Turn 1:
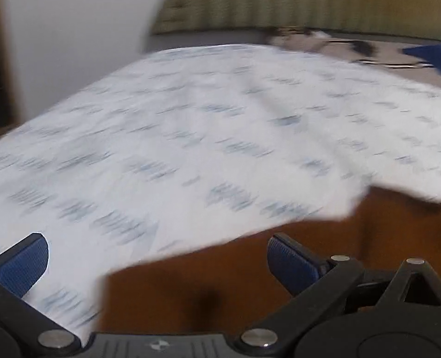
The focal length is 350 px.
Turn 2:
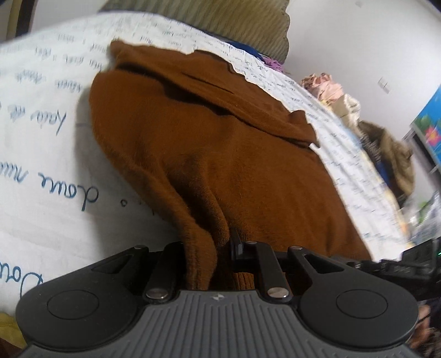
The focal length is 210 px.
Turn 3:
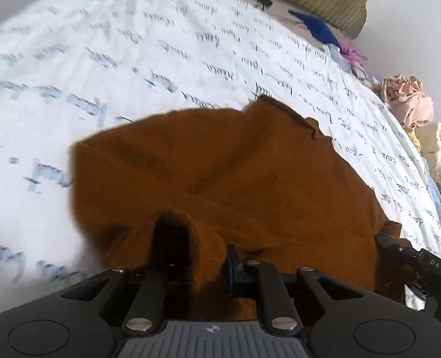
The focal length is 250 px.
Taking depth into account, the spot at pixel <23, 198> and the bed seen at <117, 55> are 0.171 meters apart.
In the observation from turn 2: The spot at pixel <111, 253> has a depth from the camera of 0.105 meters.
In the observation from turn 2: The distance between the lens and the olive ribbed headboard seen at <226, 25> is 1.252 meters.
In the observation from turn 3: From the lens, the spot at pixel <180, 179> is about 0.194 meters away.
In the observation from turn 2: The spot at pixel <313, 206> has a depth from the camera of 0.238 meters.
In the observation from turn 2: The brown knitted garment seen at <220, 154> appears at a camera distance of 0.198 meters.
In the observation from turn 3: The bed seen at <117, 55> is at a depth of 0.217 meters.
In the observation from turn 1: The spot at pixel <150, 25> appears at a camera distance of 0.946 meters.
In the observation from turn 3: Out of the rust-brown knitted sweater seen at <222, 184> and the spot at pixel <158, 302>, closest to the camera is the spot at pixel <158, 302>.
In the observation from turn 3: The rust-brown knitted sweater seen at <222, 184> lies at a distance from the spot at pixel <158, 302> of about 0.147 meters.
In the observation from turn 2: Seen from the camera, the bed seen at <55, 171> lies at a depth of 0.112 meters.
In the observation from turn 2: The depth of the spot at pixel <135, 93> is 0.194 meters.
